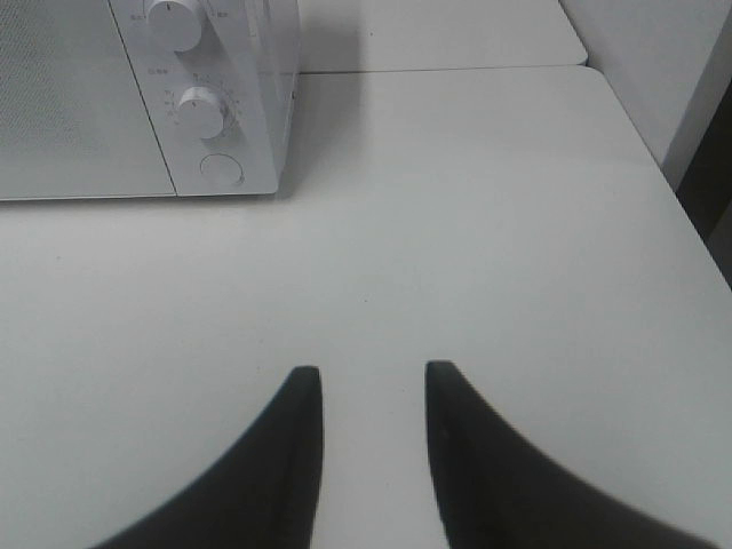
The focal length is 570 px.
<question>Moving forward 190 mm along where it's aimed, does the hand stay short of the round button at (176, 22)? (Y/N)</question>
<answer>Y</answer>
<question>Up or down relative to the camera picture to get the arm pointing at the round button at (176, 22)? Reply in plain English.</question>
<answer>Needs to go up.</answer>
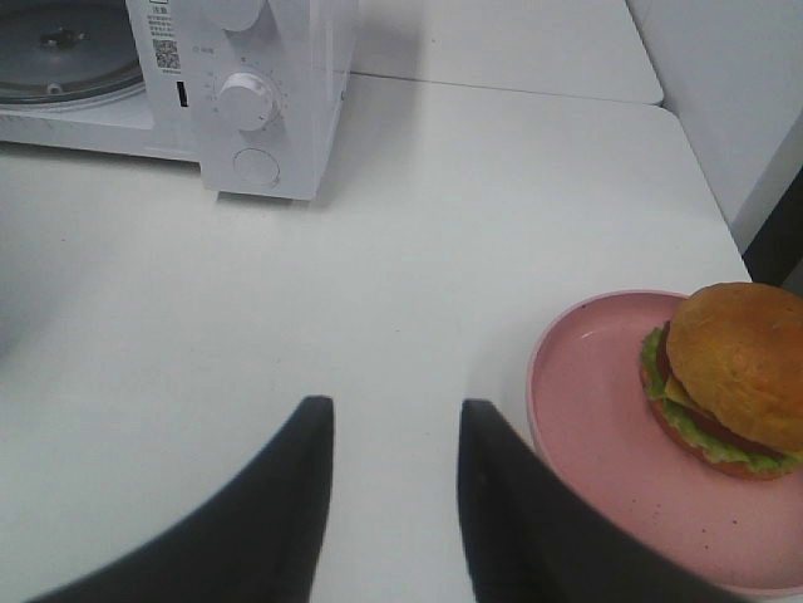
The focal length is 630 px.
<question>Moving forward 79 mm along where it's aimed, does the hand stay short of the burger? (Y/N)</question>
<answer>Y</answer>
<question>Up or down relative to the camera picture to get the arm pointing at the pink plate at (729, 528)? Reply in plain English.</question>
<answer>Needs to go down.</answer>
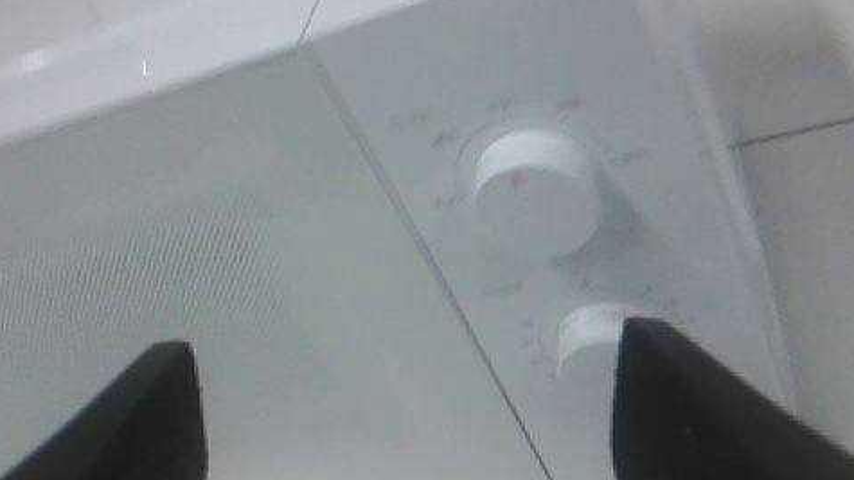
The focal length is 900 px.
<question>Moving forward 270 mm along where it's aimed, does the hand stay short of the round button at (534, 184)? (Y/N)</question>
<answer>N</answer>
